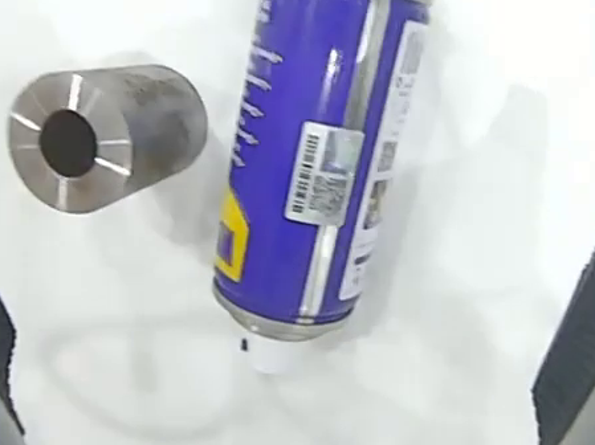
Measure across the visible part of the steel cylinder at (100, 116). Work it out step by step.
Actual span ≈ 3.5 cm
Edges: (82, 70), (132, 194)
Span in the image = √((132 - 82)² + (194 - 70)²) = 134 px
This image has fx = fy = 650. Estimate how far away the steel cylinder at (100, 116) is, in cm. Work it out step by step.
Depth = focal length · actual span / span in the image = 650 · 3.5 / 134 = 17.0 cm
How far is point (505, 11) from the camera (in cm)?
18.4
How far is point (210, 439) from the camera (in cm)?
24.2
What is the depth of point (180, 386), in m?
0.24
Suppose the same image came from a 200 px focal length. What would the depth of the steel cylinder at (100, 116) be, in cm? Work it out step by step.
Depth = focal length · actual span / span in the image = 200 · 3.5 / 134 = 5.2 cm
